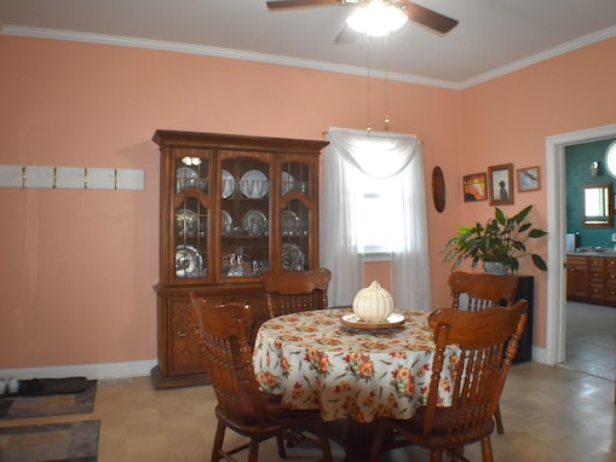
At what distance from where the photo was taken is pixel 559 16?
332 cm

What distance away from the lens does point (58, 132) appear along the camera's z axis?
3.73 metres

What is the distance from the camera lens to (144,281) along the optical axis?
3925mm

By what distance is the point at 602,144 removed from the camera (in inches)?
270

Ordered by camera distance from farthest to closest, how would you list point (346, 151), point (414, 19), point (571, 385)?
point (346, 151) > point (571, 385) > point (414, 19)

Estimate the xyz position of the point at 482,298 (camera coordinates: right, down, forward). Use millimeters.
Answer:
(1024, 394, 2756)

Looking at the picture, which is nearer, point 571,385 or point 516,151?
point 571,385

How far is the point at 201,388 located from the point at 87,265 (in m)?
1.31

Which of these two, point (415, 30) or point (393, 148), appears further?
point (393, 148)

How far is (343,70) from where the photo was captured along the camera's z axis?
4484 millimetres

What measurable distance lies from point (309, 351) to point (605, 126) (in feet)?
10.1

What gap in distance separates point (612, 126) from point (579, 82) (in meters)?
0.50

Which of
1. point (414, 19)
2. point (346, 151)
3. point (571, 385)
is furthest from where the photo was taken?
point (346, 151)

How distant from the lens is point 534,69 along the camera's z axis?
4152 mm

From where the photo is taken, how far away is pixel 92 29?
3697mm

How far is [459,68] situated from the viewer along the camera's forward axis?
14.7 ft

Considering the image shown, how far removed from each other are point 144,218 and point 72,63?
4.21 ft

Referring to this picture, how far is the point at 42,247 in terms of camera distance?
371 cm

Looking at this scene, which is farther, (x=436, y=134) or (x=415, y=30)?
(x=436, y=134)

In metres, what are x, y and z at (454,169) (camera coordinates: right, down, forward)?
(1.55, -0.65, 4.98)

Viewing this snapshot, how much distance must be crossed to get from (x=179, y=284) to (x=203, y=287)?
0.17 meters

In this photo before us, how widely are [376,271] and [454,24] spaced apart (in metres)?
2.58

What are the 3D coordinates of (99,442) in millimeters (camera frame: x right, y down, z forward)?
(-1129, 1149, 2680)
